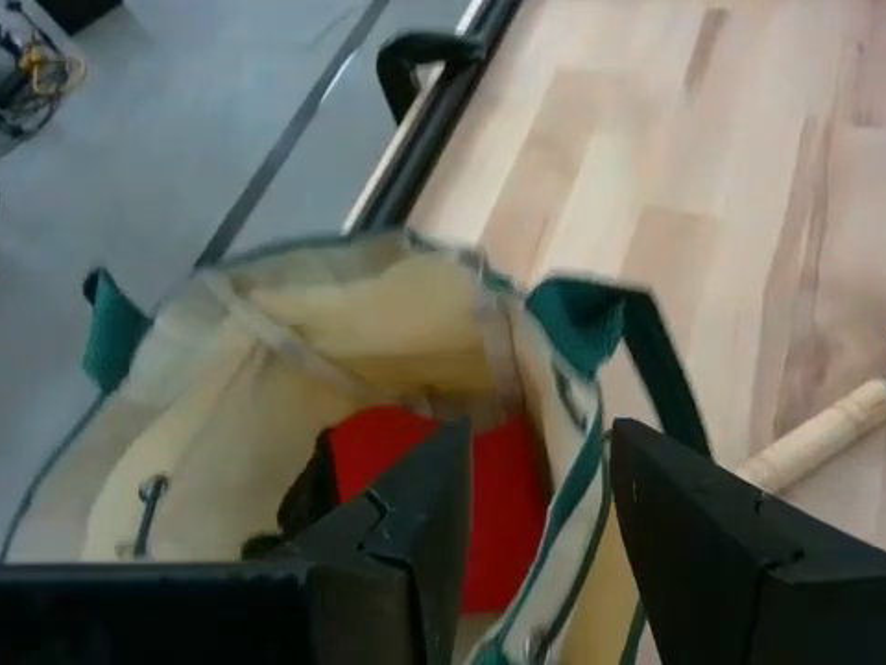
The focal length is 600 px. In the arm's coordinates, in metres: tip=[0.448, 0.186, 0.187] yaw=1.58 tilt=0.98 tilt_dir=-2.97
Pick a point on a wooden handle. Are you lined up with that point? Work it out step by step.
Wooden handle: pixel (822, 436)
Going straight down, the gripper lands at: (610, 615)
Error right in the picture ≈ 0.098 m
Error up in the picture ≈ 0.064 m
Picture right, in the arm's axes = (cos(yaw), sin(yaw)) = (cos(1.58), sin(1.58)) = (-0.009, 1.000)
Picture up, in the arm's axes = (-sin(yaw), cos(yaw)) = (-1.000, -0.009)
Move = error right * picture right + error up * picture up = 0.098 * (-0.009, 1.000) + 0.064 * (-1.000, -0.009) = (-0.065, 0.097) m
Goal = tip + move = (0.448, 0.186) + (-0.065, 0.097) = (0.383, 0.283) m
Distance to move = sqrt((-0.065)^2 + 0.097^2) = 0.117 m
Lined up (within 0.02 m)? 0.117 >= 0.02, so no
